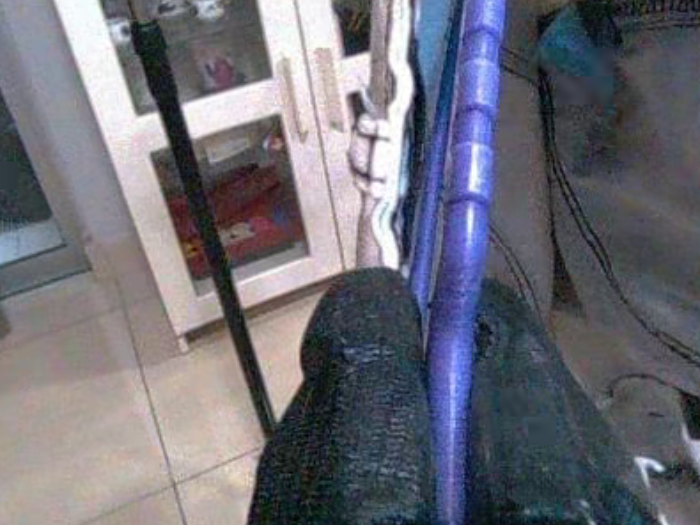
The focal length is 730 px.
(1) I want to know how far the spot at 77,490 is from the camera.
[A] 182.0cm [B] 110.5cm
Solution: B
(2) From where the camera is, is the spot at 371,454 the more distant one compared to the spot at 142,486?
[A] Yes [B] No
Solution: B
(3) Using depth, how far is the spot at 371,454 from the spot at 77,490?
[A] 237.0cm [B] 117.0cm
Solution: B
